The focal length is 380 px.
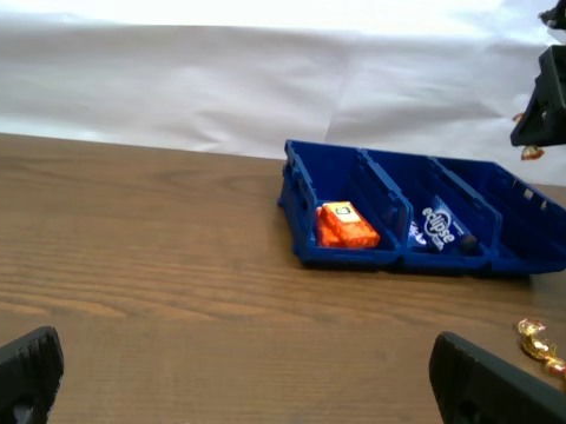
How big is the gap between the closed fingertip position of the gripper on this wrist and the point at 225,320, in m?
0.239

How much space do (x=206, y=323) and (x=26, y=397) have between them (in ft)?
0.796

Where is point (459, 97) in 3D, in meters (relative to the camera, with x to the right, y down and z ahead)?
(0.266, -0.175, 0.615)

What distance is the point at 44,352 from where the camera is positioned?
0.284ft

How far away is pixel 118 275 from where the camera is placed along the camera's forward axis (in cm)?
34.2

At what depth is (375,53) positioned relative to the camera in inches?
21.94

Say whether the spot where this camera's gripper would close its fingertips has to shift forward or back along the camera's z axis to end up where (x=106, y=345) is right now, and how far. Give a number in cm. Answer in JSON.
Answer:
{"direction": "forward", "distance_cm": 18.0}

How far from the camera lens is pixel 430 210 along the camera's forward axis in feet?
1.539

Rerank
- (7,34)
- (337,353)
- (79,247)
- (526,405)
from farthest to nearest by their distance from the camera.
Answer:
(7,34) > (79,247) > (337,353) > (526,405)

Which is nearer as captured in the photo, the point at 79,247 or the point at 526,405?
the point at 526,405

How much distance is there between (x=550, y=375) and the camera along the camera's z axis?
34.7 centimetres

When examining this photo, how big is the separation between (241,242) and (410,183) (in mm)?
256

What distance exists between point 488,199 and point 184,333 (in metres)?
0.432

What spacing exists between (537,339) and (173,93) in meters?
0.516

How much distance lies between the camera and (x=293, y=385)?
11.22 inches

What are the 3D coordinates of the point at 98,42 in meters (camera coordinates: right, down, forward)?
(-0.255, -0.234, 0.500)

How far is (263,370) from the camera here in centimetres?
29.1

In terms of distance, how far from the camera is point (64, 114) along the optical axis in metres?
0.543

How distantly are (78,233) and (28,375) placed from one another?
0.339 m

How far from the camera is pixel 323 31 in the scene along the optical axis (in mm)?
528

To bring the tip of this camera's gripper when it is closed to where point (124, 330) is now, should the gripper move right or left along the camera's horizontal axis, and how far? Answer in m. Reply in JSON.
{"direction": "left", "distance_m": 0.116}

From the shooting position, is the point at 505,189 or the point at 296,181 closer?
the point at 296,181

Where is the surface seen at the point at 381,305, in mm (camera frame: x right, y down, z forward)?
(93, 90, 380)

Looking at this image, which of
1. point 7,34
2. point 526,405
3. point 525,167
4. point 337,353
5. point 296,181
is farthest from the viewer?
point 525,167

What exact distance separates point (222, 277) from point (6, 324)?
18.4cm

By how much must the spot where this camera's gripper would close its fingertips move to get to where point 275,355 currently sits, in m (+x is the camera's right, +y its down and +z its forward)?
(0.004, 0.078, 0.210)

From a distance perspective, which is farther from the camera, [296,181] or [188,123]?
[188,123]
